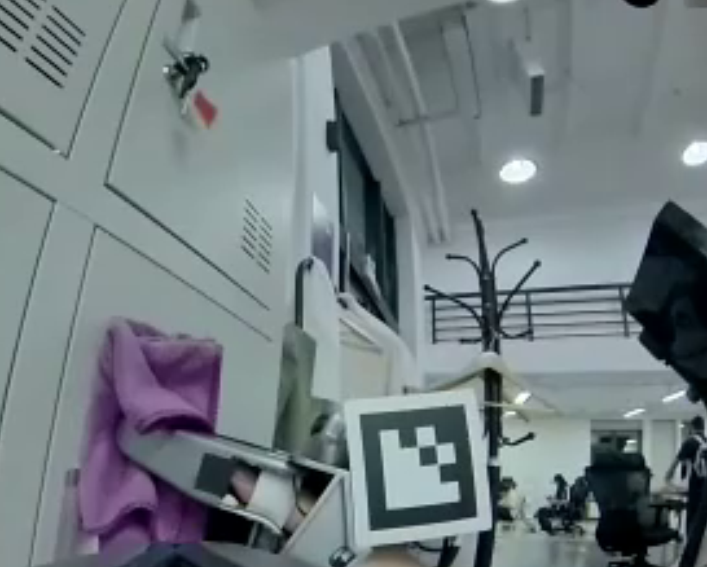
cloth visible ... Yes.
